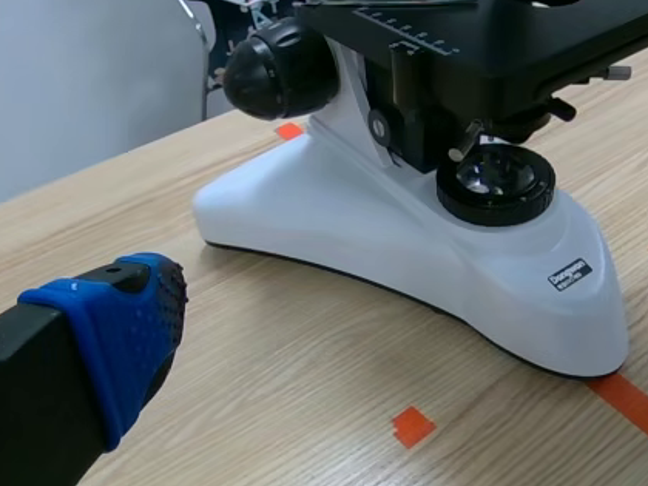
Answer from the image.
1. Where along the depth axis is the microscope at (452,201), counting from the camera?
31.9 cm
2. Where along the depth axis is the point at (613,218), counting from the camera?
41.4 cm
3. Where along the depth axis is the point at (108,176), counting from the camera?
55.1 cm
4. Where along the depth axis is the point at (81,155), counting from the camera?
144.1 cm
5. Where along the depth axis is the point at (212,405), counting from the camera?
34.5 cm
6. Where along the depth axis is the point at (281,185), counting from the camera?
40.0 cm
